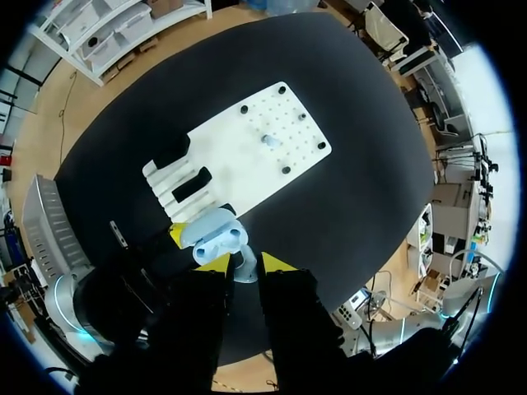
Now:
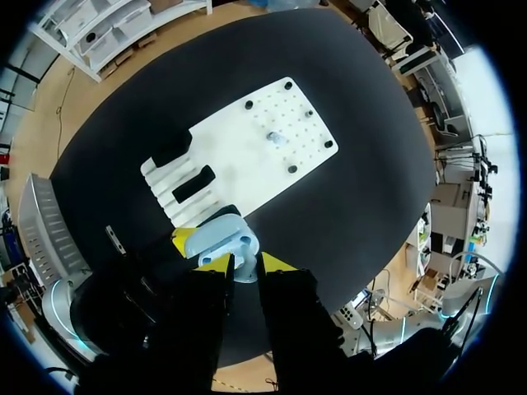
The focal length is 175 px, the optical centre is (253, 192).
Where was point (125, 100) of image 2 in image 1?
[127, 106]
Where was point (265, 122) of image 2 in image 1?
[260, 125]
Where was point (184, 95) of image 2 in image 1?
[183, 100]
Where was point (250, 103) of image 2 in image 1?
[245, 107]
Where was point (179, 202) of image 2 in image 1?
[179, 201]
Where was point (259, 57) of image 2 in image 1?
[255, 62]
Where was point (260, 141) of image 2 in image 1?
[255, 144]
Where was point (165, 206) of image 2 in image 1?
[166, 206]
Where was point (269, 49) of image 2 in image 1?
[264, 55]
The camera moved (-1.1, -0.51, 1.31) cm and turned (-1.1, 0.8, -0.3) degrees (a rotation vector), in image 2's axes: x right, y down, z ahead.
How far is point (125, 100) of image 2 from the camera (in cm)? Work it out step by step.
Same point in image 1: (127, 106)
Lens distortion: too large to triangulate
Depth ≈ 22.5 cm
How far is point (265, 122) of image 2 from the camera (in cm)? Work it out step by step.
Same point in image 1: (260, 125)
Lens distortion: small
Corrected for the turn = (260, 125) rotated by (1.1, -0.8, 0.3) degrees = (258, 121)
Parallax in x = 258 − 265 = -7 px, too small to triangulate
Depth ≈ 25.5 cm
